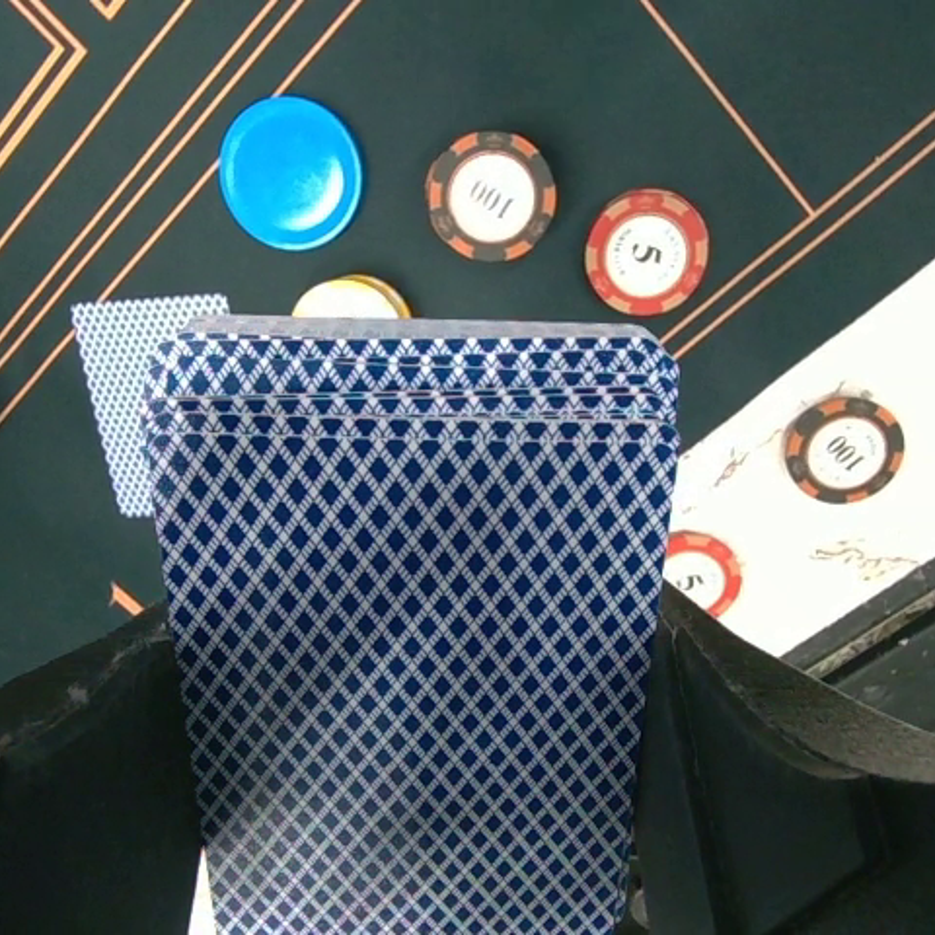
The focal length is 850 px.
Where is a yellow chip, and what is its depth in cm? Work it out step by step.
Location: (349, 297)
Edges: (303, 294), (402, 296)
Span in pixels = sqrt((402 - 303)^2 + (296 - 294)^2) = 99 px
True span ≈ 3.4 cm
Depth = focal length * true span / span in pixels = 850 * 3.4 / 99 = 29.2 cm
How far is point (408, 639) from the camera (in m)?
0.109
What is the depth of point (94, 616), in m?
0.372
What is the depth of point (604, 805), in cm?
12.1
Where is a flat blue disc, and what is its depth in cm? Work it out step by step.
Location: (289, 174)
Edges: (291, 96), (291, 250)
Span in pixels = 250 - 96 = 154 px
True span ≈ 5.0 cm
Depth = focal length * true span / span in pixels = 850 * 5.0 / 154 = 27.6 cm
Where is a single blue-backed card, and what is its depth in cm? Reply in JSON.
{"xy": [115, 400], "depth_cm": 33.2}
